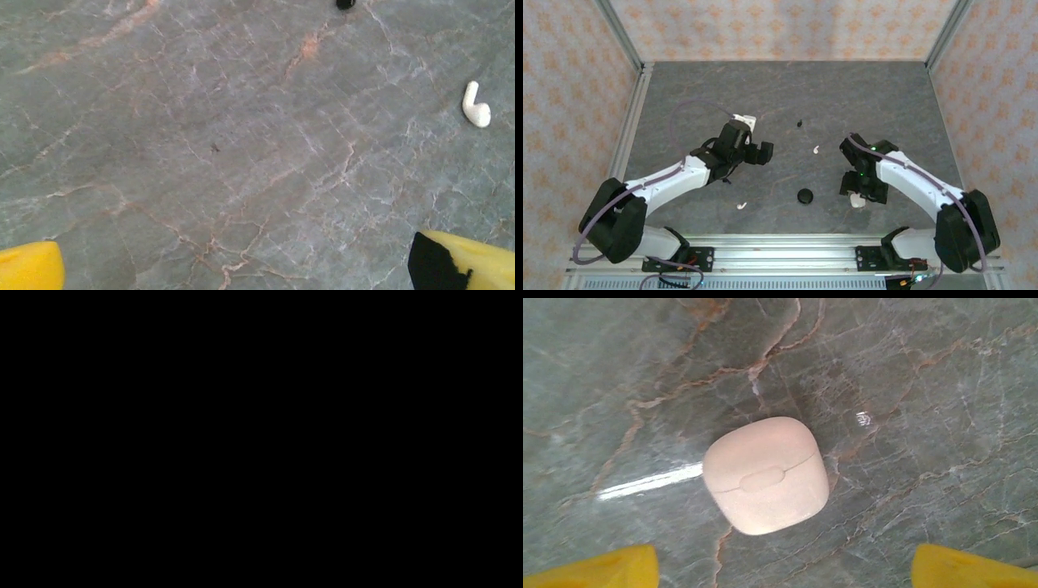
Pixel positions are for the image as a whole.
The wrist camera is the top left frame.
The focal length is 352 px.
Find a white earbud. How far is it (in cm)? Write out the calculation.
Location: (475, 108)
Edges: (466, 87), (485, 126)
Size in the image = sqrt((485 - 466)^2 + (126 - 87)^2) = 43 px
True size ≈ 3.0 cm
Distance from the camera = focal length * true size / size in the image = 352 * 3.0 / 43 = 24.6 cm
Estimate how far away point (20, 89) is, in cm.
20.6
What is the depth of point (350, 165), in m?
0.215
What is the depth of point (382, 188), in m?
0.213
